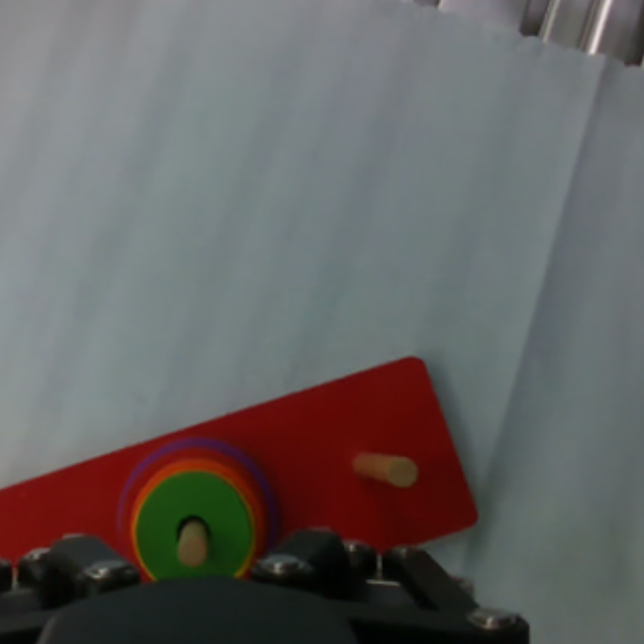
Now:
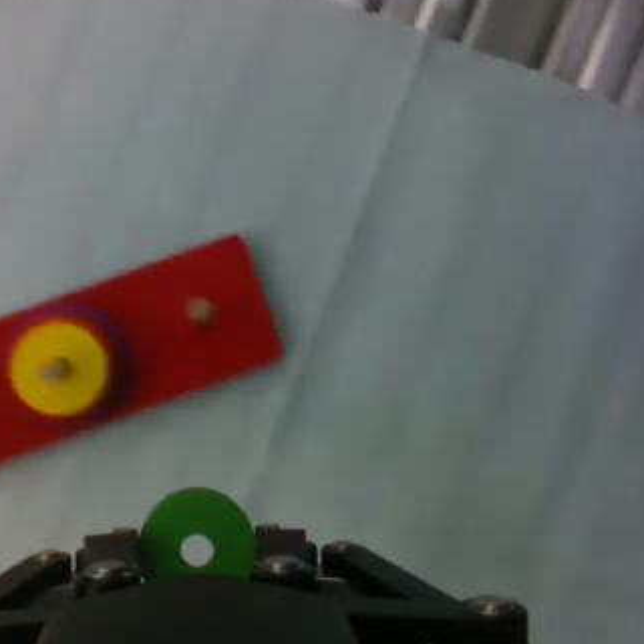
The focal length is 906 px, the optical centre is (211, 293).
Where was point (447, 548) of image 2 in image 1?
out of view
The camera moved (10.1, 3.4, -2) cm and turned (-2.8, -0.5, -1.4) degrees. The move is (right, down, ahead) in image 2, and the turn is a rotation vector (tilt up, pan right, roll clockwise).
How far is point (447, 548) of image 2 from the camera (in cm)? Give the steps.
Match in image 1: out of view, so can't triangulate
Depth by eye ≈ 33.1 cm
